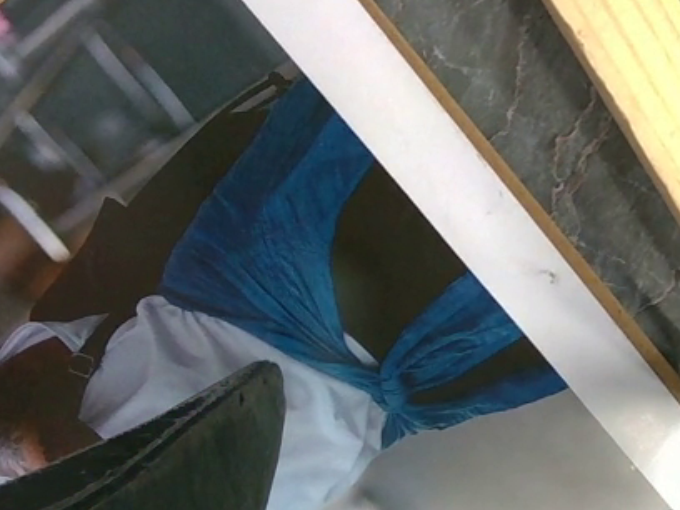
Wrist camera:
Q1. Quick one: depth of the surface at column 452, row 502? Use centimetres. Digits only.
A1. 16.0

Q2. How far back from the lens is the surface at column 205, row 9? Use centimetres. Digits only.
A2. 13.9

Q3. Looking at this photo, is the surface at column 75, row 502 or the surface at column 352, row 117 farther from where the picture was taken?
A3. surface at column 352, row 117

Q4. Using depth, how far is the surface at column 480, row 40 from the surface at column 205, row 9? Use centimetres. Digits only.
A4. 5.0

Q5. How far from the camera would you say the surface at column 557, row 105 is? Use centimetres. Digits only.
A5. 13.3

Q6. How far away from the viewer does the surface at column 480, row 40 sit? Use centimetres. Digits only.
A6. 13.3

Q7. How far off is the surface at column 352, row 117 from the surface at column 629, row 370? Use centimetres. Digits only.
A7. 7.5

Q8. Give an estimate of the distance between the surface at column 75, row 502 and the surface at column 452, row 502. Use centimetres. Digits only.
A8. 9.7

